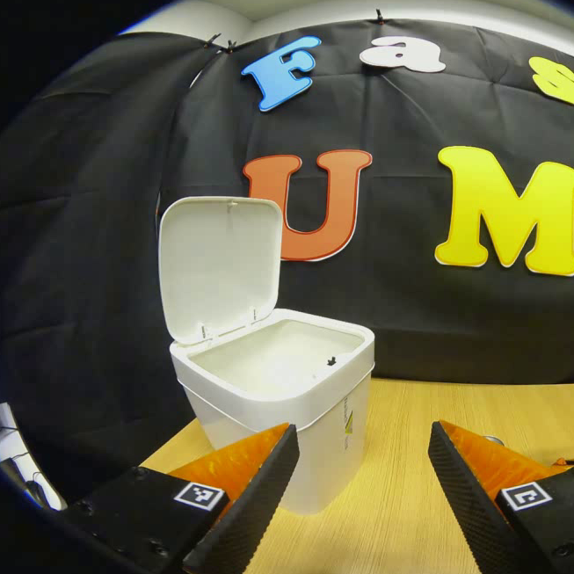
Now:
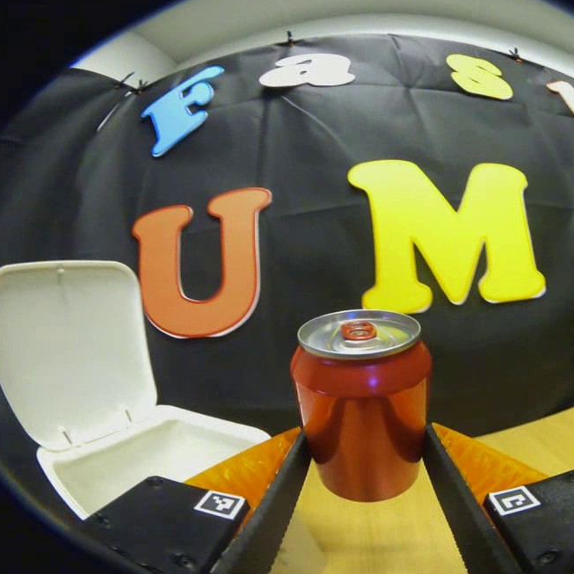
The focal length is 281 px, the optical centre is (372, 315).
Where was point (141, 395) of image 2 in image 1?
[267, 300]
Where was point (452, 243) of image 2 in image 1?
[511, 220]
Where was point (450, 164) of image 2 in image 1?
[521, 158]
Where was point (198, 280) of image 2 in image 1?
[302, 216]
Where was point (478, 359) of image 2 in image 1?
[513, 315]
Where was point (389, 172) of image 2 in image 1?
[471, 157]
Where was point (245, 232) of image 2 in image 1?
[348, 184]
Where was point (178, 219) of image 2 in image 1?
[289, 166]
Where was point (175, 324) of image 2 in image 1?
hidden
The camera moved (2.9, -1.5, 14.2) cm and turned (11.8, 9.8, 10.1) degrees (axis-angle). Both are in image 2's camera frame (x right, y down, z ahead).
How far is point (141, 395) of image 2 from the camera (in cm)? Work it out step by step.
In image 1: (267, 300)
Lens distortion: too large to triangulate
Estimated depth ~ 21.7 cm
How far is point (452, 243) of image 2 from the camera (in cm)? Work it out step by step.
In image 1: (511, 220)
Lens distortion: too large to triangulate
Estimated depth ~ 44.6 cm
